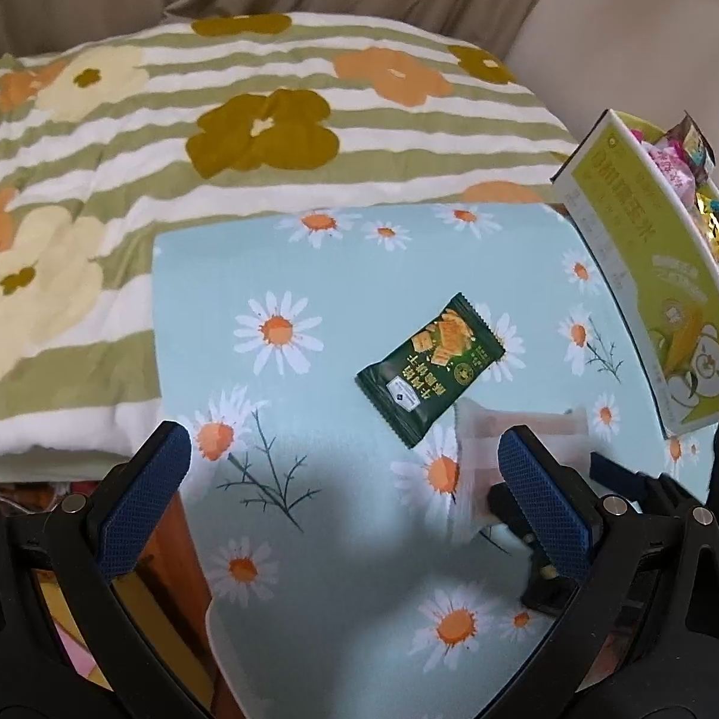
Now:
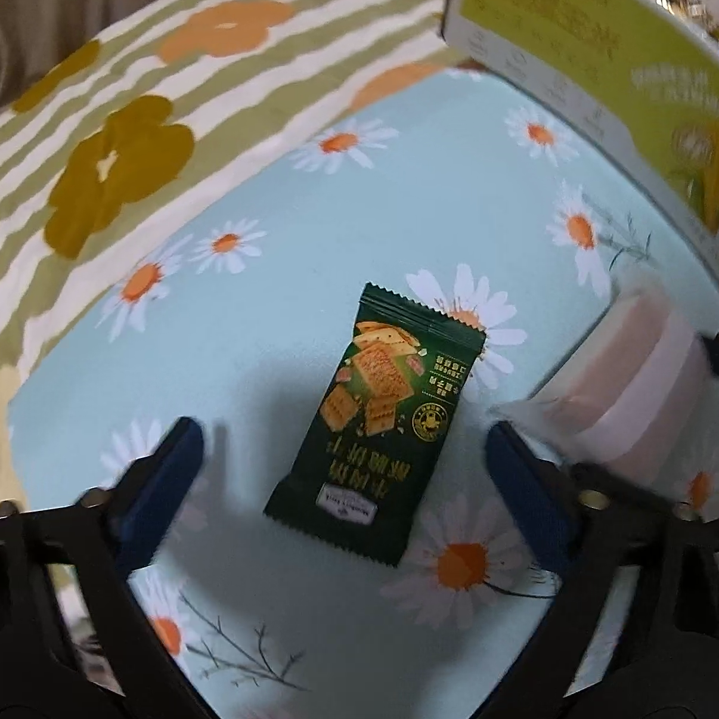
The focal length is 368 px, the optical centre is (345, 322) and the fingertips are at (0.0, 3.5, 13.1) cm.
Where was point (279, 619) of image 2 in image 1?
[318, 455]
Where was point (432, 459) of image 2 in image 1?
[456, 395]
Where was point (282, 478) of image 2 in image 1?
[377, 361]
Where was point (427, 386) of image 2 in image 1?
[469, 356]
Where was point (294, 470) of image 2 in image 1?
[386, 360]
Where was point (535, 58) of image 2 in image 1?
[601, 223]
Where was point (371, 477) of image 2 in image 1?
[423, 384]
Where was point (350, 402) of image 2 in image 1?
[429, 342]
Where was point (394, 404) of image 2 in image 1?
[450, 355]
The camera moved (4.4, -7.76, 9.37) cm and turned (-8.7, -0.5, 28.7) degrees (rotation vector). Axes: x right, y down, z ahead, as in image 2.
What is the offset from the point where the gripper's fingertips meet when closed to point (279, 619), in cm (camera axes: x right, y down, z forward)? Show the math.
Match in image 1: (318, 455)
Lens distortion: too large to triangulate
Depth ~ 11.1 cm
Right of the camera ~ -2.7 cm
Down from the camera ~ 12.0 cm
Offset = (right, down, depth) - fingertips = (-2.7, 12.0, 11.1) - (0.0, 3.5, 13.1) = (-2.7, 8.5, -2.0) cm
Between the fingers? no
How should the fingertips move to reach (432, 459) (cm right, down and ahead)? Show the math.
Match in image 1: (456, 395)
Lens distortion: small
With the camera's turn undone = (456, 395) rotated by (8.7, 0.5, -28.7) degrees = (466, 278)
Disparity in y = 278 - 459 = -181 px
Pixels from centre = 278 - 322 = -44 px
Depth = (focal length * move down - pixels from centre * move ahead) / disparity = (368 * (-7.76) - (-44) * 9.37) / (-181) = (-2855.68 - (-412.28)) / (-181) = -2443.4 / (-181) = 13.5 cm
Right of the camera ~ 3.4 cm
Down from the camera ~ 5.4 cm
Offset = (right, down, depth) - fingertips = (3.4, 5.4, 13.5) - (0.0, 3.5, 13.1) = (3.4, 1.9, 0.4) cm
Between the fingers? no
